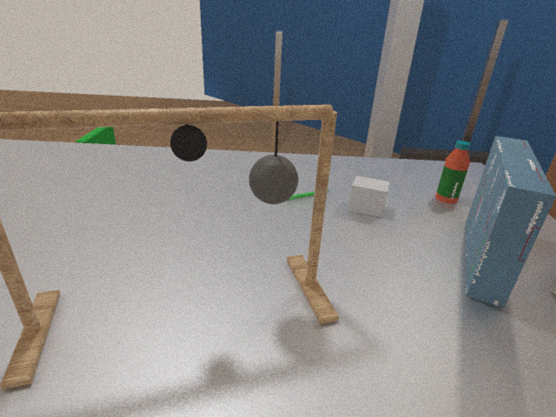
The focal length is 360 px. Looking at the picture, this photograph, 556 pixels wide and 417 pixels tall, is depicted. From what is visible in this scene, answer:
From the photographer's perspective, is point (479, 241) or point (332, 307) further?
point (479, 241)

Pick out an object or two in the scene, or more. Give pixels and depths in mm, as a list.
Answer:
- ball [273,179]: 449 mm
- box [505,220]: 524 mm
- bottle [453,174]: 869 mm

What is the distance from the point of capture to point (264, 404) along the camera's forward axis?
1.376ft

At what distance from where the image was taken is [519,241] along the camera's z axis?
1.731 feet

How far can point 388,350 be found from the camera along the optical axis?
0.496 m

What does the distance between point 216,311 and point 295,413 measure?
0.629 ft

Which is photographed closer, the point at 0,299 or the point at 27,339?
the point at 27,339

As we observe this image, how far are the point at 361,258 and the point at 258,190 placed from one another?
12.26 inches

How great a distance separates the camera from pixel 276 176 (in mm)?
450

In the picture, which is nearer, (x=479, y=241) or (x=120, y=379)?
(x=120, y=379)

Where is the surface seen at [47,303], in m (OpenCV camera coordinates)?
(-0.339, 0.140, 0.527)

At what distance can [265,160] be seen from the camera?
1.512ft

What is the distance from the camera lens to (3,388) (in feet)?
1.371

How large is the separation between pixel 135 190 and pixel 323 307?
57.8 cm

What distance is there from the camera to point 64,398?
0.415 m

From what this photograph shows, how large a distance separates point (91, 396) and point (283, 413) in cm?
22.4

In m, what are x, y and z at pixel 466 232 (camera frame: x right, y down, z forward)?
(0.405, 0.051, 0.769)

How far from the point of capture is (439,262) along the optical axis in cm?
68.1
